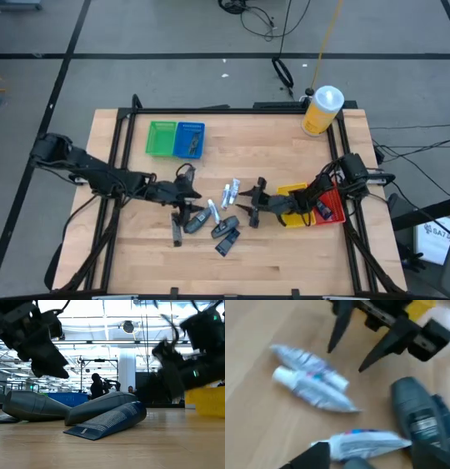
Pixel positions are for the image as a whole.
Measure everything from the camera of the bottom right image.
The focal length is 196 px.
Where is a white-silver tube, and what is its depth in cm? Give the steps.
Pixel: (364, 443)
Endpoints: (359, 429), (362, 458)
Apparent span = √((362 - 359)² + (458 - 429)²) = 29 px
Real span ≈ 2.7 cm
Depth = focal length × real span / apparent span = 196 × 2.7 / 29 = 18.2 cm
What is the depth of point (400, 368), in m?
0.289
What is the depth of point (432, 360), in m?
0.325
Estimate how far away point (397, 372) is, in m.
0.282
